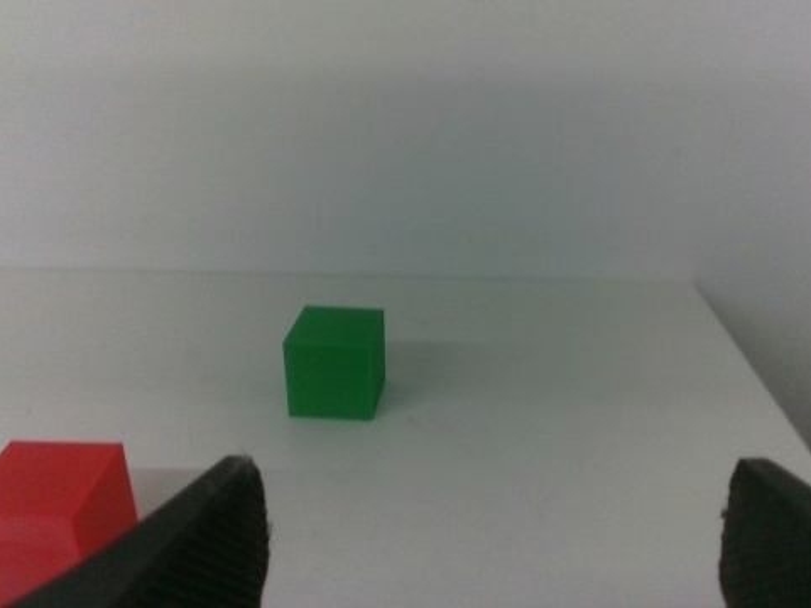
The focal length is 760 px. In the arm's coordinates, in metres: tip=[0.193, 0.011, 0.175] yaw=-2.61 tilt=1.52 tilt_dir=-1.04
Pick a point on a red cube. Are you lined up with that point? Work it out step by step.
Red cube: pixel (41, 517)
Spot straight below the gripper: below the picture
Error right in the picture ≈ -0.170 m
Error up in the picture ≈ 0.157 m
Picture right, in the arm's axes = (cos(yaw), sin(yaw)) = (cos(-2.61), sin(-2.61)) = (-0.862, -0.507)
Picture up, in the arm's axes = (-sin(yaw), cos(yaw)) = (0.507, -0.862)
Move = error right * picture right + error up * picture up = -0.170 * (-0.862, -0.507) + 0.157 * (0.507, -0.862) = (0.226, -0.049) m
Target = tip + move = (0.193, 0.011) + (0.226, -0.049) = (0.419, -0.038) m
Distance to move = sqrt(0.226^2 + (-0.049)^2) = 0.231 m
Lined up (within 0.02 m)? 0.231 >= 0.02, so no
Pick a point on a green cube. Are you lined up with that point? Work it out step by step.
Green cube: pixel (333, 362)
Spot straight below the gripper: below the picture
Error right in the picture ≈ -0.073 m
Error up in the picture ≈ 0.308 m
Picture right, in the arm's axes = (cos(yaw), sin(yaw)) = (cos(-2.61), sin(-2.61)) = (-0.862, -0.507)
Picture up, in the arm's axes = (-sin(yaw), cos(yaw)) = (0.507, -0.862)
Move = error right * picture right + error up * picture up = -0.073 * (-0.862, -0.507) + 0.308 * (0.507, -0.862) = (0.219, -0.228) m
Target = tip + move = (0.193, 0.011) + (0.219, -0.228) = (0.412, -0.217) m
Distance to move = sqrt(0.219^2 + (-0.228)^2) = 0.316 m
Lined up (within 0.02 m)? 0.316 >= 0.02, so no
